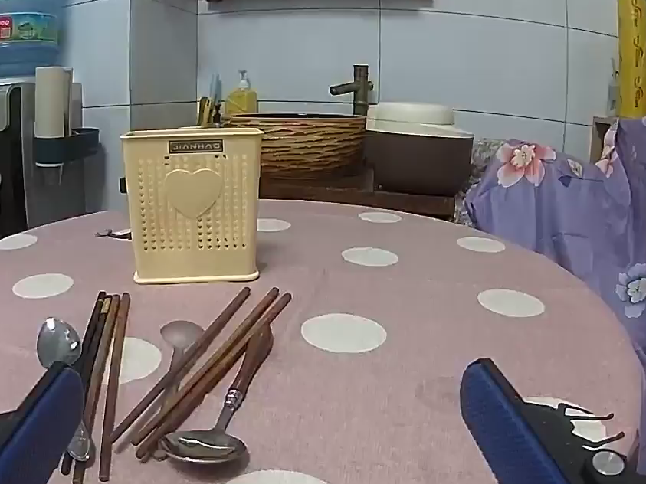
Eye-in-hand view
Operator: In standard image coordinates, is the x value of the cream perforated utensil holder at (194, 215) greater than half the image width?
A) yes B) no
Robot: B
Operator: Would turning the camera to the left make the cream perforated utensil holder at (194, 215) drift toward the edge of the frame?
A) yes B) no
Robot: B
